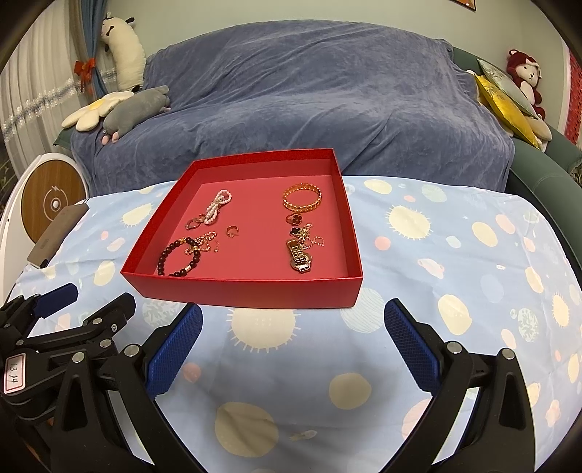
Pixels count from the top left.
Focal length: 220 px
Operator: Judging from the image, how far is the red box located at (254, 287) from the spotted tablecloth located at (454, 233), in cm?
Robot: 27.5
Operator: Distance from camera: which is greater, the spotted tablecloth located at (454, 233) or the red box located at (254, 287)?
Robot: spotted tablecloth
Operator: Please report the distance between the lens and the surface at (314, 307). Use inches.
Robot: 7.8
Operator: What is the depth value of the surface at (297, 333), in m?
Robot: 0.187
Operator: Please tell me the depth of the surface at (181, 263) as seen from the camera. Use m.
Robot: 0.251
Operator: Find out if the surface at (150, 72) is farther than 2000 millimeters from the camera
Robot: No
